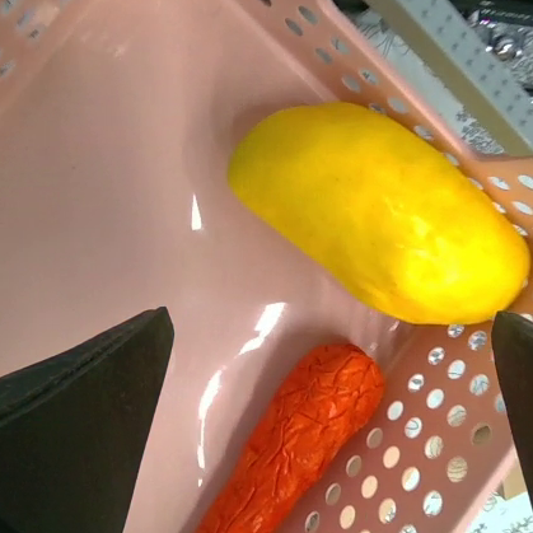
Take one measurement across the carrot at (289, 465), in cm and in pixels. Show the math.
Physical span ≈ 3.3 cm
Opposite edges: (251, 435), (313, 485)
Span in the image = √((313 - 251)² + (485 - 435)²) = 80 px
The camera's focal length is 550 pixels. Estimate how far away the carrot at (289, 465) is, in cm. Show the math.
Depth = focal length × physical span / span in the image = 550 × 3.3 / 80 = 22.7 cm
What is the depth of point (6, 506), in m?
0.076
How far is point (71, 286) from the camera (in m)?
0.205
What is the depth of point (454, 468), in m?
0.200
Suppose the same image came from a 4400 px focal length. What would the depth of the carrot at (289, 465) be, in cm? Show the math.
Depth = focal length × physical span / span in the image = 4400 × 3.3 / 80 = 181.5 cm
